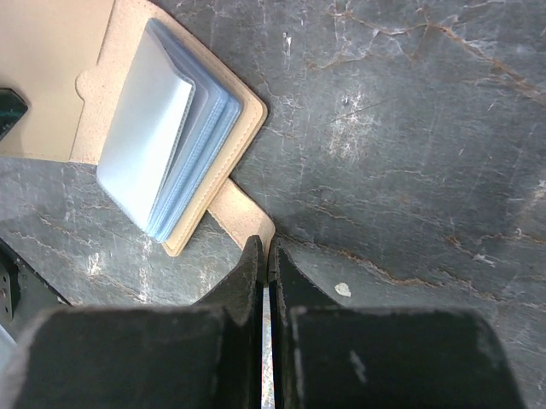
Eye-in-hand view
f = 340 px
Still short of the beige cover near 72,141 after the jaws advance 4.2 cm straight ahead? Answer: Yep
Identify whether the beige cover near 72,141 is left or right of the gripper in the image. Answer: Going by the photo, left.
